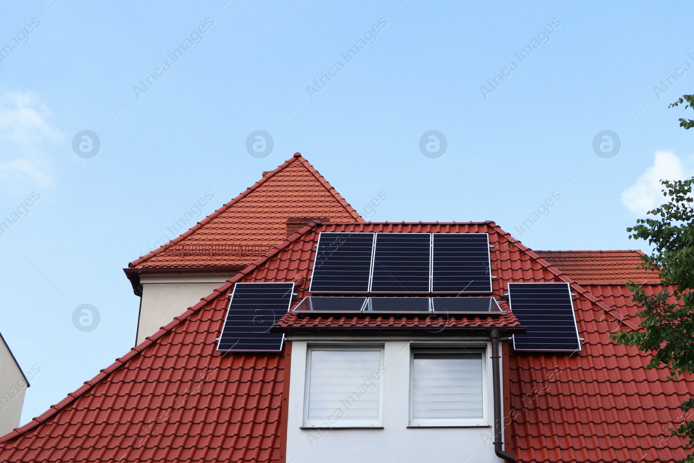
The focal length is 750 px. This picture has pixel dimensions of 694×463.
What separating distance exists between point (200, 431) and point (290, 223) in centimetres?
717

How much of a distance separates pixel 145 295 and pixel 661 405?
35.8 feet

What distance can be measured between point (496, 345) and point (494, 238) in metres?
5.04

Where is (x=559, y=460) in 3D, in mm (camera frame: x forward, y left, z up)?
(10641, -3006, -3236)

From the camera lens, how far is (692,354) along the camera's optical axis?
892 centimetres

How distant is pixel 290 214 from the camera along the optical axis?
18.9m

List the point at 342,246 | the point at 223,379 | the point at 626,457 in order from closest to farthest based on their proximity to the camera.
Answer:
the point at 626,457 < the point at 223,379 < the point at 342,246

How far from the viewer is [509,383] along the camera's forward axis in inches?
463

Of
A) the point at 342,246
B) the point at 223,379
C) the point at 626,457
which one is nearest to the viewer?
the point at 626,457

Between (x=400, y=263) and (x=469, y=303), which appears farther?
(x=400, y=263)

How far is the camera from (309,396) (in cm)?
1134

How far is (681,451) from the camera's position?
35.1ft

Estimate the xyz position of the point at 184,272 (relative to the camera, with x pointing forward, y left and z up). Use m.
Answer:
(16.95, 3.65, -0.93)

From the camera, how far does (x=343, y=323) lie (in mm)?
11414

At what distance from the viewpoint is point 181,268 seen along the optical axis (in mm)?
16859

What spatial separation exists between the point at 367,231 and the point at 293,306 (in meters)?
3.36

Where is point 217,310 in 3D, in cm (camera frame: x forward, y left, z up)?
(1433, 248, -151)

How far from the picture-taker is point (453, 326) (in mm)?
11156

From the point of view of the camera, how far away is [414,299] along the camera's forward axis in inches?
496

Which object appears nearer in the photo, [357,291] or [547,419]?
[547,419]

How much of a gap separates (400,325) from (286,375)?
1884 millimetres

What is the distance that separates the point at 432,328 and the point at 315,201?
8.70 metres
